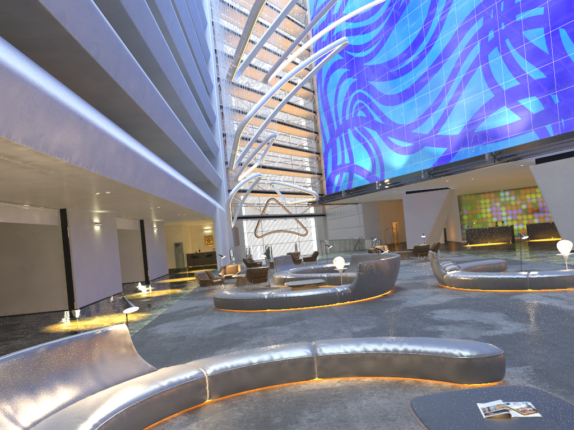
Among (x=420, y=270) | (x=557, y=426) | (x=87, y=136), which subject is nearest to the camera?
(x=557, y=426)

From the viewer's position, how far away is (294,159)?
56.4 m

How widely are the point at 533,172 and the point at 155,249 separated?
20620mm

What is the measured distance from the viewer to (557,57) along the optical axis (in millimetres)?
20717

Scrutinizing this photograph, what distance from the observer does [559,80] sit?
20.7 metres

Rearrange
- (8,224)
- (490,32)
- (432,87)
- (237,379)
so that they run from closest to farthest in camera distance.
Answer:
1. (237,379)
2. (8,224)
3. (490,32)
4. (432,87)

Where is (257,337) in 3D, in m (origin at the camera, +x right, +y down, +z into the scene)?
(-0.56, 1.96, 9.23)

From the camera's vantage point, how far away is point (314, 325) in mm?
9858

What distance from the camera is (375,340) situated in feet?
20.5

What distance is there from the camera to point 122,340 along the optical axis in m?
5.69

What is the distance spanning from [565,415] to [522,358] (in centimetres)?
300

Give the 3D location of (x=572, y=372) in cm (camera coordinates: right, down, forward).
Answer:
(322, 159, 560)

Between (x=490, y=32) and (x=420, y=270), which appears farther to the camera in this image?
(x=490, y=32)

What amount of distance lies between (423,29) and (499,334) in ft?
83.4

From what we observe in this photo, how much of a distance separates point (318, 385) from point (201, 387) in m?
1.41

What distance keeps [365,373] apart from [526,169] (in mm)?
23795

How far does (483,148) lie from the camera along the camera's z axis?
25.1 metres

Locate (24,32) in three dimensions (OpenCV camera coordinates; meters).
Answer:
(-5.67, -4.31, 10.73)

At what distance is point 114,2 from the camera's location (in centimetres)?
1473

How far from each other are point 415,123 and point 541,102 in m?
9.38

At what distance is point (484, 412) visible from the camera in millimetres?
3689

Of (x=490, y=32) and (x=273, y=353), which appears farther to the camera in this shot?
(x=490, y=32)

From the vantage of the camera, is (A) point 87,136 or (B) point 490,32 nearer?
(A) point 87,136
